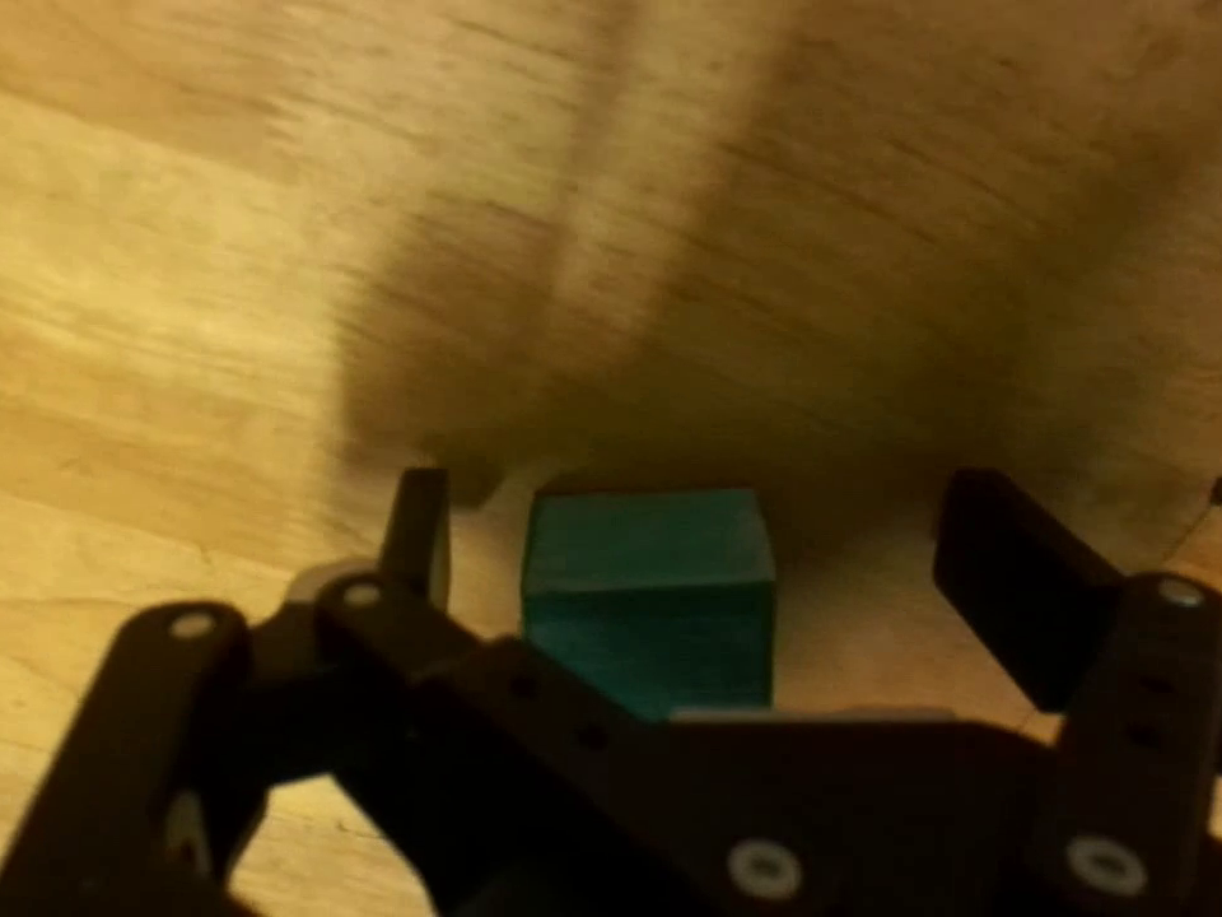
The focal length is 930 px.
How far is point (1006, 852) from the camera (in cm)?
7.5
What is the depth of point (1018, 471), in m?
0.160
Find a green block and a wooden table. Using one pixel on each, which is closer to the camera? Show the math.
Green block: pixel (651, 597), depth ≈ 14.2 cm
Wooden table: pixel (31, 319), depth ≈ 16.2 cm
Depths: 14.2 < 16.2
Closer to the camera: green block
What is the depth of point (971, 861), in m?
0.077
